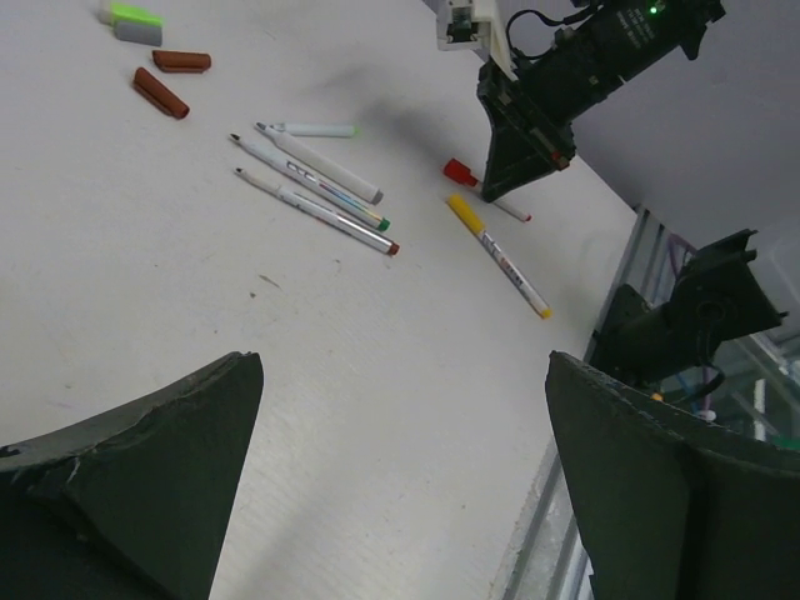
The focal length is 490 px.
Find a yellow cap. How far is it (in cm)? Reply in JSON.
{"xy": [456, 203], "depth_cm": 45.3}
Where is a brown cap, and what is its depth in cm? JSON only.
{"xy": [148, 86], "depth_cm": 33.7}
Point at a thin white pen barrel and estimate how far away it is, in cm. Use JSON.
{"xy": [520, 281], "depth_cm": 44.8}
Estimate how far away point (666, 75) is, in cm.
59.0
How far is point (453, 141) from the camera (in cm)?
51.4
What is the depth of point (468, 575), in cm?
29.3
